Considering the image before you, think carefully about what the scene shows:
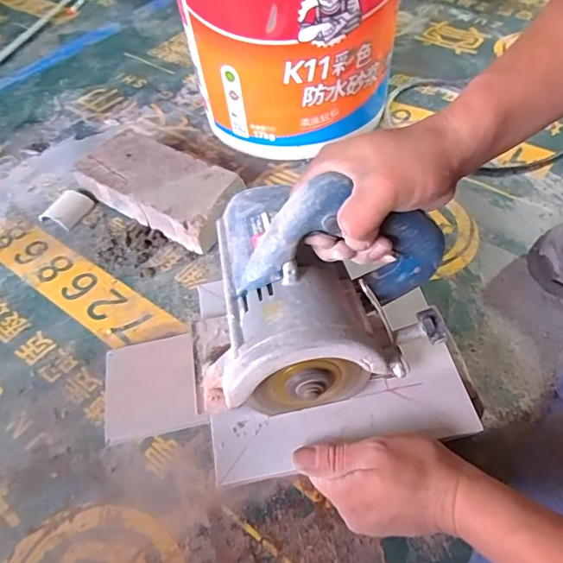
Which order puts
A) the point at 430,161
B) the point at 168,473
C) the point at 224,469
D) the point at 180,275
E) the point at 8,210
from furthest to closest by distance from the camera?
the point at 8,210 > the point at 180,275 > the point at 168,473 > the point at 224,469 > the point at 430,161

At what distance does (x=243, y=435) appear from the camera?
1.276ft

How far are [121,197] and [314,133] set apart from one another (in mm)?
267

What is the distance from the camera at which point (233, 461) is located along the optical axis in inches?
14.84

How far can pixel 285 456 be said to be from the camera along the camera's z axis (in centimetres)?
37.7

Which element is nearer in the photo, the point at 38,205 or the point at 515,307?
the point at 515,307

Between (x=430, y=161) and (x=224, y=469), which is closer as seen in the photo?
(x=430, y=161)

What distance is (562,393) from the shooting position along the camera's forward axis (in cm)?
45.0

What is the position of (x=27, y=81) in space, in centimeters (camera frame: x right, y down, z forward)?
(-45.6, -35.8, 87.9)

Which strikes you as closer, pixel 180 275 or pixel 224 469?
pixel 224 469

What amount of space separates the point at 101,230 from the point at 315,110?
317mm

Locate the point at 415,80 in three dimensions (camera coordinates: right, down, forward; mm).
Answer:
(216, -322, 787)

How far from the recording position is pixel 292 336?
0.328 meters

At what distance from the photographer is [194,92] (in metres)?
0.827

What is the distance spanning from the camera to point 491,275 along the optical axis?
1.769 feet

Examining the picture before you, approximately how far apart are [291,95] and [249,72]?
0.058m

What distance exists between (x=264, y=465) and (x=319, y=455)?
45 millimetres

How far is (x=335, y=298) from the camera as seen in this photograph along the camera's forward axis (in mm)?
360

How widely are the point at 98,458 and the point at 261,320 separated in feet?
0.728

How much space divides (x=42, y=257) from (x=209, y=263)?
208 millimetres

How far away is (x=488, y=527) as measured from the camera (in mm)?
307

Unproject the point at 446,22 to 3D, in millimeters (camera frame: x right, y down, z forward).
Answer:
(313, -491, 928)

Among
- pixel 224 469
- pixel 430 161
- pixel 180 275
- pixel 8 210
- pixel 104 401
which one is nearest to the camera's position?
pixel 430 161
